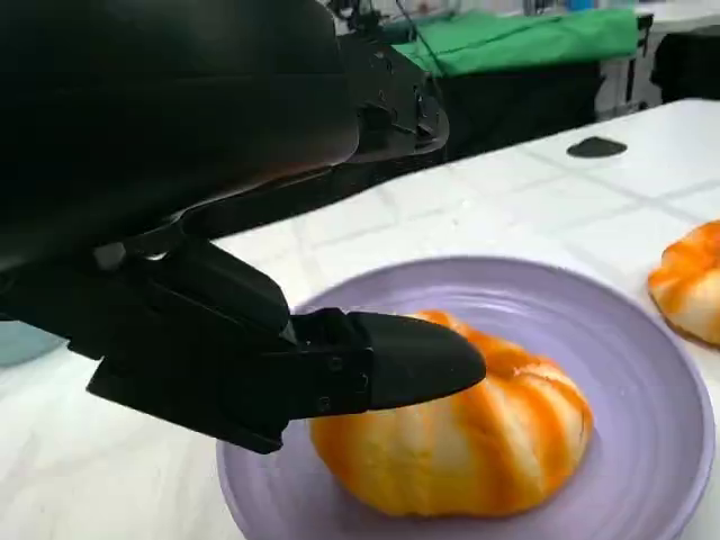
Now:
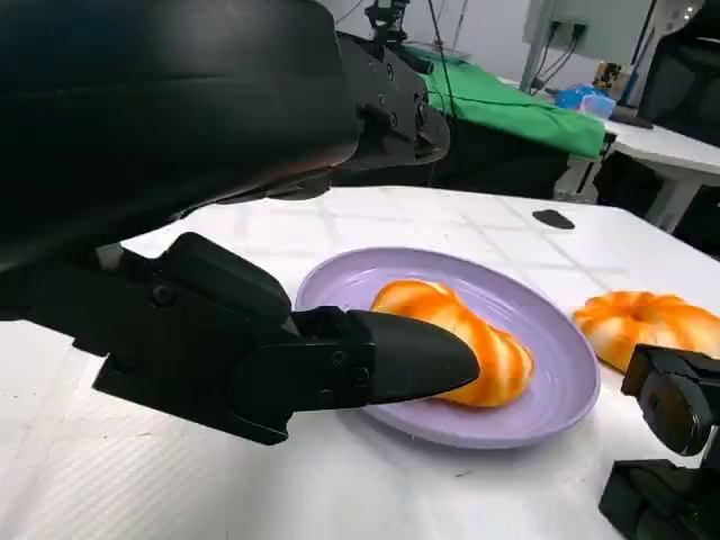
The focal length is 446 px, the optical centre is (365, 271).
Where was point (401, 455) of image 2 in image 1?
out of view
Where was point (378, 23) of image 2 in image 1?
[344, 12]
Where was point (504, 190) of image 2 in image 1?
[535, 133]
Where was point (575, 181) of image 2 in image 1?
[619, 90]
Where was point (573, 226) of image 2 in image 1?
[624, 148]
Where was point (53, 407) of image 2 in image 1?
out of view
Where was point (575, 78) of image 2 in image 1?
out of view
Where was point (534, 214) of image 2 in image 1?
[570, 151]
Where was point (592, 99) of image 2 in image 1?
out of view
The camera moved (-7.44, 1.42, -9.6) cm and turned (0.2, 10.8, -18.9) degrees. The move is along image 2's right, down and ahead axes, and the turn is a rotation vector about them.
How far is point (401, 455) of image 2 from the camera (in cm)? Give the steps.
In image 1: out of view, so can't triangulate
Estimated depth ≈ 23.1 cm
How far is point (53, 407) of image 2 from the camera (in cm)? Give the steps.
In image 1: out of view, so can't triangulate
Estimated depth ≈ 21.6 cm
